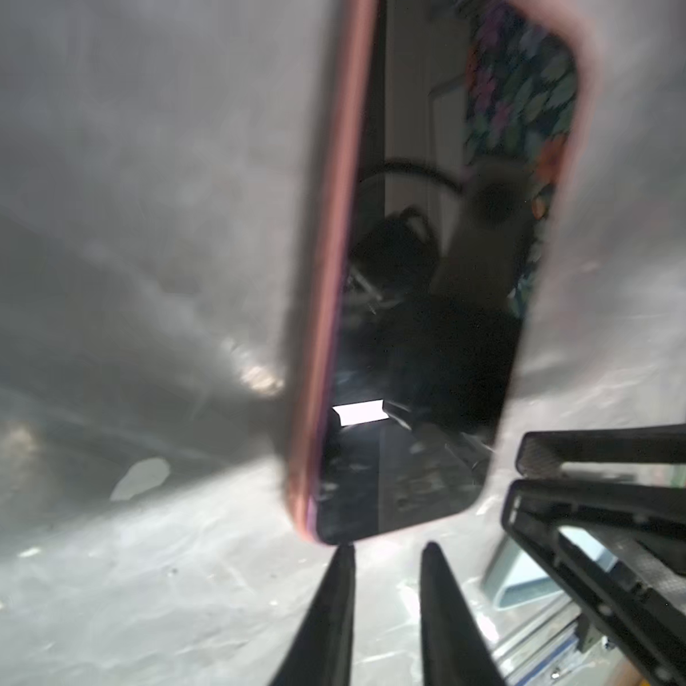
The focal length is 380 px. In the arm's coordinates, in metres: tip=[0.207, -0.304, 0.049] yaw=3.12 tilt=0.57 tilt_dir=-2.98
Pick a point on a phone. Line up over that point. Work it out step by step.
Phone: at (433, 220)
Where the gripper would land: (334, 490)
Error right in the image ≈ 0.033 m
Error up in the image ≈ 0.074 m
Image right, in the arm's axes = (cos(yaw), sin(yaw)) = (cos(3.12), sin(3.12)) = (-1.000, 0.022)
Image up, in the arm's axes = (-sin(yaw), cos(yaw)) = (-0.022, -1.000)
Move = error right * image right + error up * image up = 0.033 * (-1.000, 0.022) + 0.074 * (-0.022, -1.000) = (-0.035, -0.073) m
Goal = tip + move = (0.207, -0.304) + (-0.035, -0.073) = (0.172, -0.377) m
Length of the move = sqrt((-0.035)^2 + (-0.073)^2) = 0.081 m
Lined up already (within 0.02 m)? 0.081 >= 0.02, so no
